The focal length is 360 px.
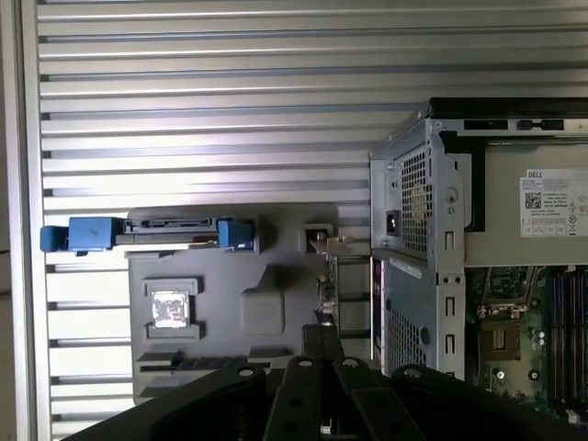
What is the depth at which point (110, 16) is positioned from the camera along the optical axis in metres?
0.37

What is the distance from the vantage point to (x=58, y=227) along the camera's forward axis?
0.724 feet

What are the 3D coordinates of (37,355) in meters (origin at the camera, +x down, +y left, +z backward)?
(0.137, 0.271, -0.378)

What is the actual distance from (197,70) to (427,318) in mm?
324

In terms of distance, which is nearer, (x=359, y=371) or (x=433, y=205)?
(x=359, y=371)

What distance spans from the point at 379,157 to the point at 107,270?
0.30 meters

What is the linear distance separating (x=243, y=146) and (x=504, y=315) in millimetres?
320

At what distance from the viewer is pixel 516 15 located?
0.38 m

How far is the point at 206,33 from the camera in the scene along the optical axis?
37.5 cm

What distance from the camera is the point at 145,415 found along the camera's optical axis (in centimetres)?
8.4

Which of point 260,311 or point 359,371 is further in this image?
point 260,311

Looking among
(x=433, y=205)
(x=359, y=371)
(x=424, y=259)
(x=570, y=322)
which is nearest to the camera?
(x=359, y=371)

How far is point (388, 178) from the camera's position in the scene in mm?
356

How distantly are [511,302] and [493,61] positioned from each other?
0.827 feet

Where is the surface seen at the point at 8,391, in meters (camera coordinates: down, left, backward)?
(0.586, 1.003, -1.261)

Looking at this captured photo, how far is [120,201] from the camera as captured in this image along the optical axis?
37.7 cm

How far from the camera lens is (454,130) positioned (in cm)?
21.3
